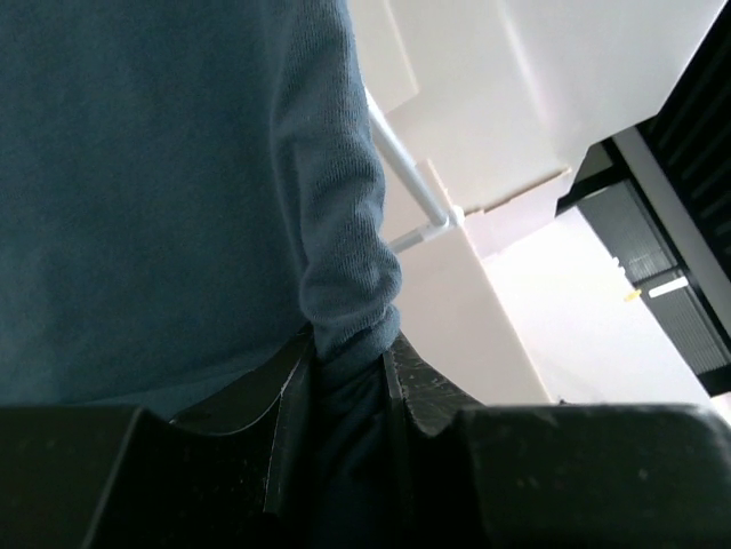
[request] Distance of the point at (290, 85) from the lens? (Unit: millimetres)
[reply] Roughly 117 millimetres
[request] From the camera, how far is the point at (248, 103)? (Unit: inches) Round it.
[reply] Roughly 6 inches
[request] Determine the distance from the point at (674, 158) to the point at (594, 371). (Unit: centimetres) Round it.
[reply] Roughly 203 centimetres
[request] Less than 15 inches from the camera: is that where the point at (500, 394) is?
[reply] Nope
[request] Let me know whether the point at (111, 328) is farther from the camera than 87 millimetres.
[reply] Yep
